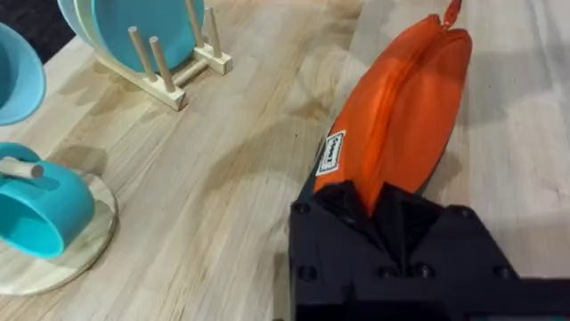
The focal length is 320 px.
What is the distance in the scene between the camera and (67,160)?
0.289m

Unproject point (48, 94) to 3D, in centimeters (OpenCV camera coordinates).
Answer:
(-24.0, -7.1, 33.2)

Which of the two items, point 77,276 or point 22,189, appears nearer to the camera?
point 22,189

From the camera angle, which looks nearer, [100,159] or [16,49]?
[16,49]

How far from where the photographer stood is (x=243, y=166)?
290 mm

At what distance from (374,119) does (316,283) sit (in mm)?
100

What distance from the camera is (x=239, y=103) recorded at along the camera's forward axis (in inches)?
13.08

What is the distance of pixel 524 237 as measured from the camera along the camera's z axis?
0.850 feet

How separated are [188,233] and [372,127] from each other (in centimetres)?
16.5

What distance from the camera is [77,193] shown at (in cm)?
19.2

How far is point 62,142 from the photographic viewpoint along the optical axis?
29.9cm

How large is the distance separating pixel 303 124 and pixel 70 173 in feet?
0.649

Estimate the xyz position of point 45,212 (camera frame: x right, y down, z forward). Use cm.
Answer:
(-12.7, 2.6, 17.5)

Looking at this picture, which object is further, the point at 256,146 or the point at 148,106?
the point at 148,106

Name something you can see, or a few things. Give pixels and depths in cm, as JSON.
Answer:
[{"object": "wooden rack", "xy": [163, 68], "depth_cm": 29.3}]

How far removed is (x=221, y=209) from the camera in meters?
0.266

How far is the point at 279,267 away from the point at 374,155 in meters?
0.121

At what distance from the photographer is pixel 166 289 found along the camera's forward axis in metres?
0.231
